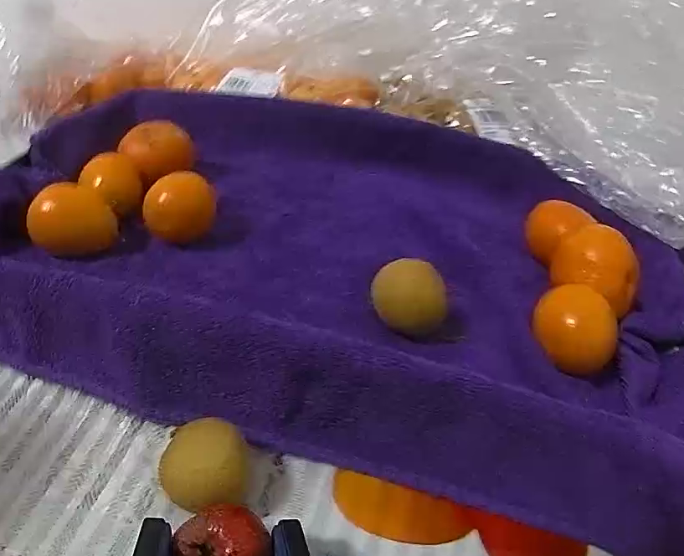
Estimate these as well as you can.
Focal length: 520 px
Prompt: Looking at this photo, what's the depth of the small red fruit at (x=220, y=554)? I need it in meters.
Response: approximately 0.097 m

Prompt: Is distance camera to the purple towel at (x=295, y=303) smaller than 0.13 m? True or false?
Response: false

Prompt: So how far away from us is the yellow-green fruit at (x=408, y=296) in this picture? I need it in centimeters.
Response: approximately 17.7 cm

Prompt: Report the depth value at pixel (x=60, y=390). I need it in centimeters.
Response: approximately 15.2 cm

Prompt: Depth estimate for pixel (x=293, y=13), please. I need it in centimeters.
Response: approximately 38.6 cm

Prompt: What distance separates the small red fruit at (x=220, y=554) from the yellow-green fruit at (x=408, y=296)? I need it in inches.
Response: approximately 4.2 in

